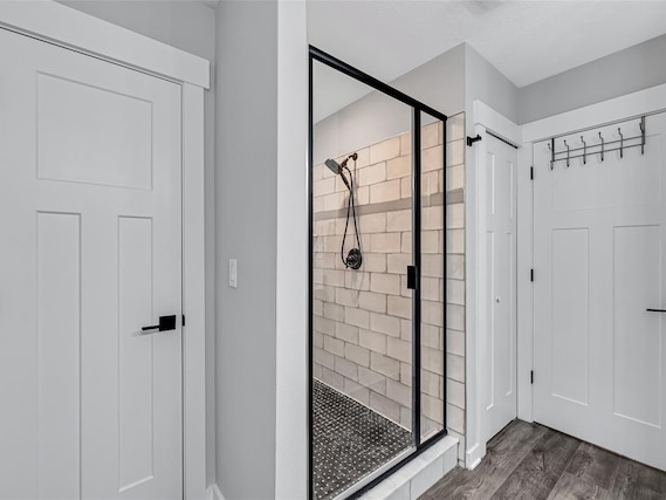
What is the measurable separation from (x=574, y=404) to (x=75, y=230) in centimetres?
303

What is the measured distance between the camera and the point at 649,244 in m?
1.94

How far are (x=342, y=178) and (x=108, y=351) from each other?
131 centimetres

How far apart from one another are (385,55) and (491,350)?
6.68 ft

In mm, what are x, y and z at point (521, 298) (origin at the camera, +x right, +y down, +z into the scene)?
(1427, 363, 2502)

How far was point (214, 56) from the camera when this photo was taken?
1667 mm

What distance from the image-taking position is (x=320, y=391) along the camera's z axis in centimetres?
159

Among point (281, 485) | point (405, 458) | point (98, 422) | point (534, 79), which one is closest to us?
point (281, 485)

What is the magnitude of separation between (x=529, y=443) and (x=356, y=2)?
9.32ft

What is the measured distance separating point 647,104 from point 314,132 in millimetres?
2011

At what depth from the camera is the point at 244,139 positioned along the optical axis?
4.46 ft

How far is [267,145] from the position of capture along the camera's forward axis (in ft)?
3.93

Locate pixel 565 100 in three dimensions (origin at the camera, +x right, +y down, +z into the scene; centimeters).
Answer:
(161, -103, 227)

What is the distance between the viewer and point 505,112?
92.4 inches

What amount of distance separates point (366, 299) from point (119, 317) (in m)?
1.21

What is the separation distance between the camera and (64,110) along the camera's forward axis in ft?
4.34

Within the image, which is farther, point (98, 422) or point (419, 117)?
point (419, 117)

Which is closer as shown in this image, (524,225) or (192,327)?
(192,327)

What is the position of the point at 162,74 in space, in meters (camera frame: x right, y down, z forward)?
(-0.76, -0.78, 1.51)

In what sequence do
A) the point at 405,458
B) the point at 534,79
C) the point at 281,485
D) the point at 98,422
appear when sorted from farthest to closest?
1. the point at 534,79
2. the point at 405,458
3. the point at 98,422
4. the point at 281,485

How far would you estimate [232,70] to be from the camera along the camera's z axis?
1.47 m

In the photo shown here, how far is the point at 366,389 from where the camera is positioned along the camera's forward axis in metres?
1.98

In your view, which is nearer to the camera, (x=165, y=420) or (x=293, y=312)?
(x=293, y=312)
